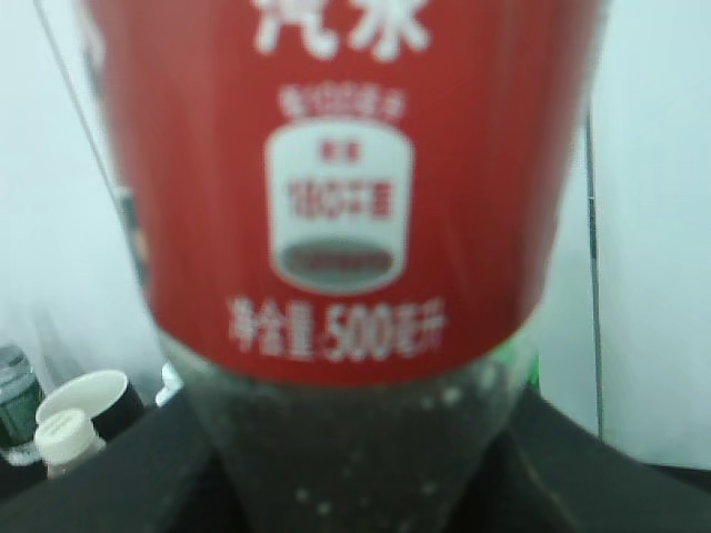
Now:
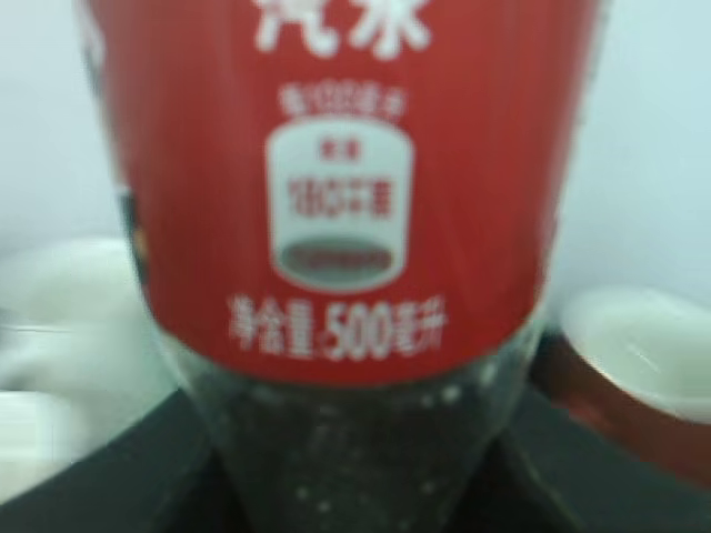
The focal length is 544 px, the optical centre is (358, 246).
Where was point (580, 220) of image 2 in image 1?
out of view
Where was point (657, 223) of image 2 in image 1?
out of view
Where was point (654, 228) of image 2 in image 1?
out of view
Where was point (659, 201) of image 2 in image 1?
out of view
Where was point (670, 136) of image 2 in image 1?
out of view
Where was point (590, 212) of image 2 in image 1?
out of view
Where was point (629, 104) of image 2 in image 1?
out of view
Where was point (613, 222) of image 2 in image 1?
out of view
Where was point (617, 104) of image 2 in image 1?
out of view
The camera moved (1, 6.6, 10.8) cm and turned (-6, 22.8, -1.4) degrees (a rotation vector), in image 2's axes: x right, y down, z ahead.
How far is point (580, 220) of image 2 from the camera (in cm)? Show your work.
Same point in image 1: out of view, so can't triangulate
Depth ≈ 41.5 cm
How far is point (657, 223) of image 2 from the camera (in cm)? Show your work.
Same point in image 1: out of view, so can't triangulate
Depth ≈ 41.4 cm
